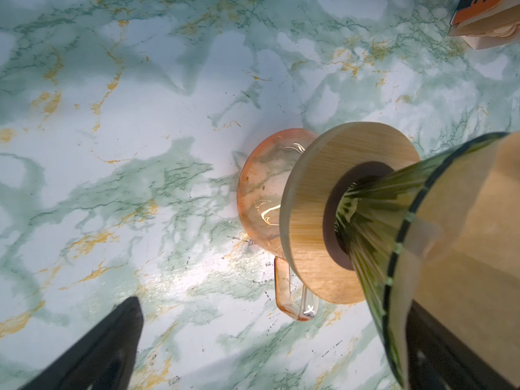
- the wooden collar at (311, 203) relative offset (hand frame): right 0.024 m; up 0.010 m; forward 0.048 m
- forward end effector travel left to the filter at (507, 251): 0.025 m
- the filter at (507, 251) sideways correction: right 0.110 m
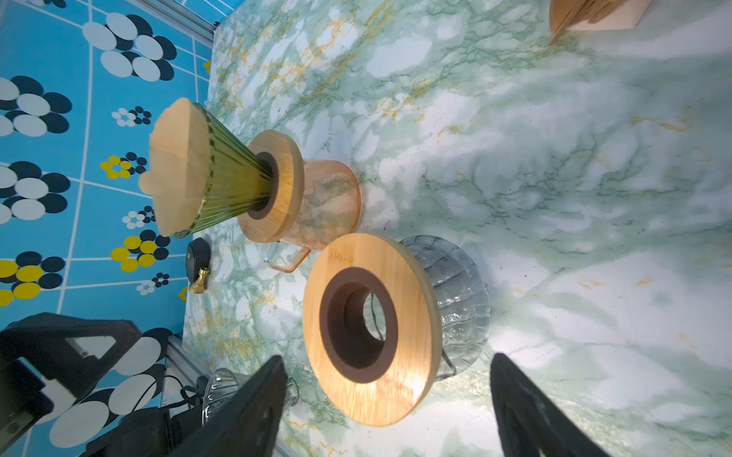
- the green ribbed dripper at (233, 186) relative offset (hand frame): left 0.112 m; up 0.025 m; forward 0.119 m
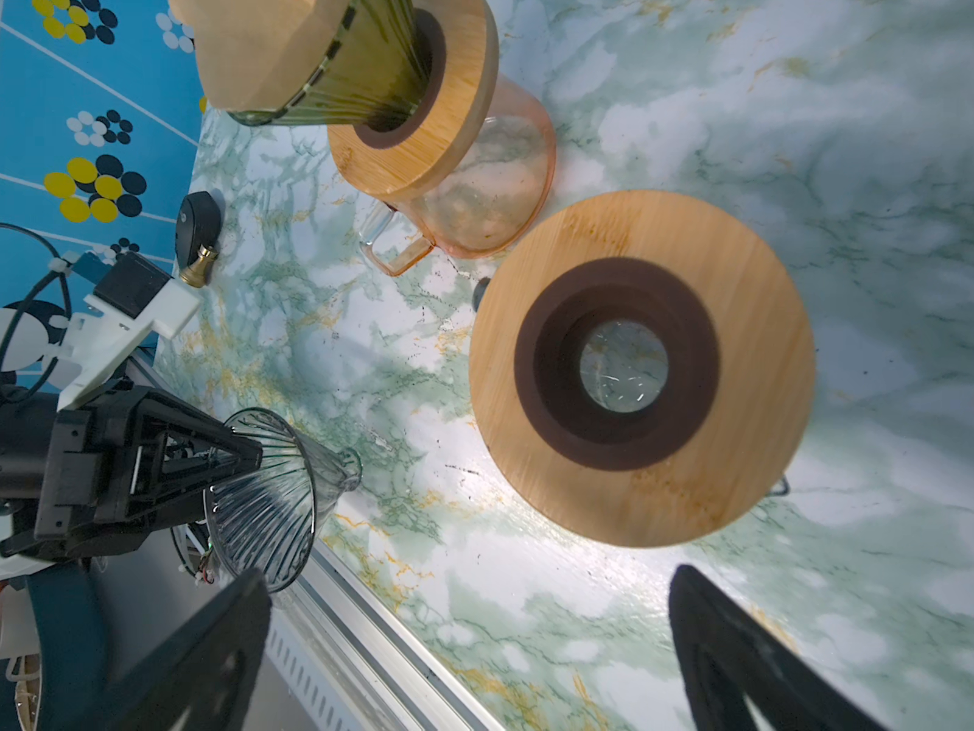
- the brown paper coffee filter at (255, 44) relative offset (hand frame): left 0.067 m; up 0.112 m; forward 0.099 m
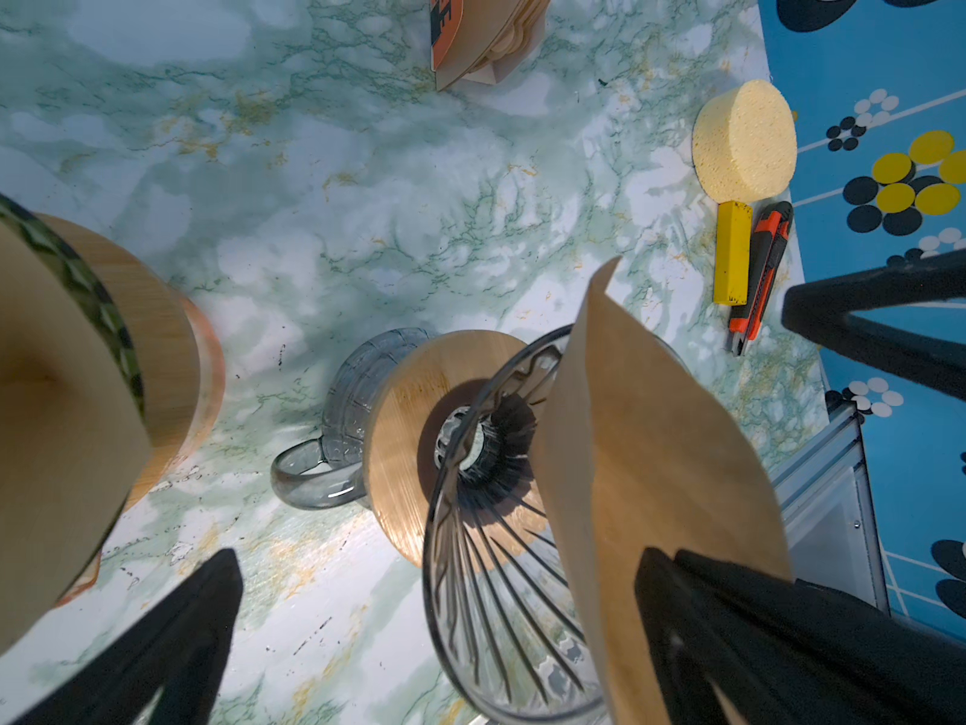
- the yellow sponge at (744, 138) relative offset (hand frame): right 0.277 m; up 0.073 m; forward 0.329 m
